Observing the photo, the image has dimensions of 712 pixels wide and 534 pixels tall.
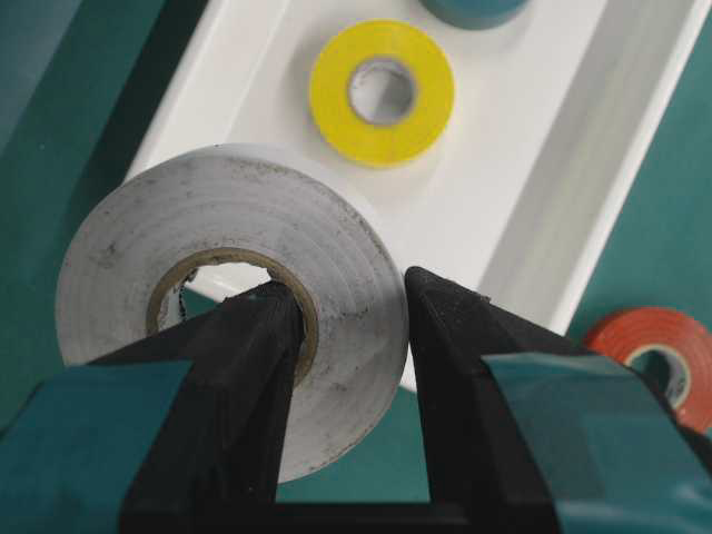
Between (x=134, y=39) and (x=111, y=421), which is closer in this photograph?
(x=111, y=421)

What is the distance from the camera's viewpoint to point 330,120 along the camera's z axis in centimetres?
36.1

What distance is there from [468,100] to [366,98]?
0.182 feet

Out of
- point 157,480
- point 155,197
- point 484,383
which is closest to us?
point 157,480

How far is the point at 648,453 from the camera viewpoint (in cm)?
7.5

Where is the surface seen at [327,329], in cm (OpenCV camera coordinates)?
(-0.4, 1.4, 14.6)

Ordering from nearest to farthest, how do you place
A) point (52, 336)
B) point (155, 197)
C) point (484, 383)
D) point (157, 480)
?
point (157, 480) → point (484, 383) → point (155, 197) → point (52, 336)

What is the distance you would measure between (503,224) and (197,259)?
26.5 cm

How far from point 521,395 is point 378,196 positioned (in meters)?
0.295

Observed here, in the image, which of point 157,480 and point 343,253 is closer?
point 157,480

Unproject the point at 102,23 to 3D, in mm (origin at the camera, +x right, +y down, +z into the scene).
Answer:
(-131, -129, 381)

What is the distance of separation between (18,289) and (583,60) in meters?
0.328

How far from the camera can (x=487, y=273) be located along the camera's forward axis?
0.380 meters

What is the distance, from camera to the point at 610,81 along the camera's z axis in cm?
37.6

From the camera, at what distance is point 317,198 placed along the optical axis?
136mm

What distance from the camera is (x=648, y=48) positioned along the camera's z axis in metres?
0.361

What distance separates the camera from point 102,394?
91 millimetres

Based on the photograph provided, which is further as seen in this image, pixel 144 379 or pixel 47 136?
pixel 47 136

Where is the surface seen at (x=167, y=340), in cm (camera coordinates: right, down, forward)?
(-2.7, 1.2, 10.8)

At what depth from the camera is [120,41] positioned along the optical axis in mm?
381

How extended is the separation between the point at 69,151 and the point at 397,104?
7.00 inches

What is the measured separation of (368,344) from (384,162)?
22.5cm

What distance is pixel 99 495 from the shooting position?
7.1 cm
